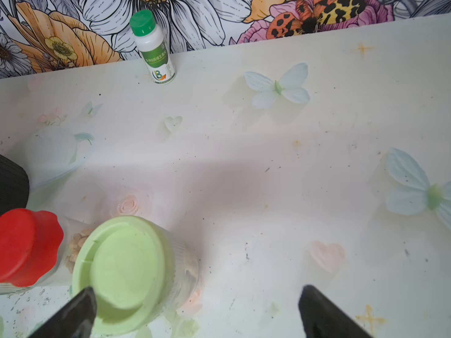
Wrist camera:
If the image is revealed gradually from the bottom up, which of the red lid or the green-lidded jar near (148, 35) appears last?
the green-lidded jar
Reading the photo as a north-up map, which of the red lid or the green-lidded jar would you reach first when walking in from its northern edge?
the green-lidded jar
If the green-lidded jar's image x-coordinate (increasing rightward) were mistakenly reported using the red lid's, would the value be too large or too small?
too small
Which side of the red lid is the green-lidded jar on, left or right?
right
Does reaching the red lid with the camera take a longer move than reaching the green-lidded jar?
no
If a sensor reports each object's distance from the lens in meters, which reading would be lower, the red lid or the green-lidded jar?
the red lid
